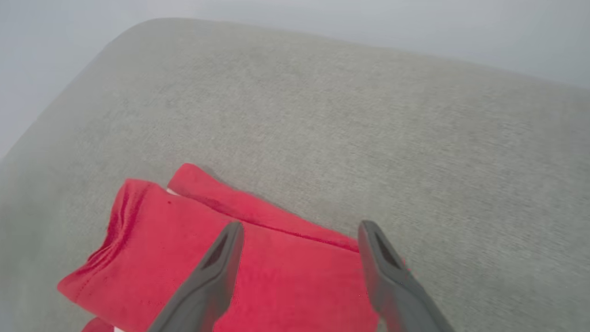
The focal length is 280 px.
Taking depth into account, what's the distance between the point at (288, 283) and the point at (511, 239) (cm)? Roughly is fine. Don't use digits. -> seventeen centimetres
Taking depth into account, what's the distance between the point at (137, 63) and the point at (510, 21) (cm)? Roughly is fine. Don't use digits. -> fifty-nine centimetres
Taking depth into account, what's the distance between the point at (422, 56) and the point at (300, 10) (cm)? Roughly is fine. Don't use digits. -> thirty centimetres
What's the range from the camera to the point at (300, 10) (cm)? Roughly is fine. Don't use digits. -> fifty-five centimetres
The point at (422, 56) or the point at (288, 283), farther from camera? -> the point at (422, 56)
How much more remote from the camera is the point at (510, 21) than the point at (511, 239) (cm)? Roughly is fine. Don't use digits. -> eighteen centimetres
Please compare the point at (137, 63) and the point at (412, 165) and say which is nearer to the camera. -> the point at (412, 165)
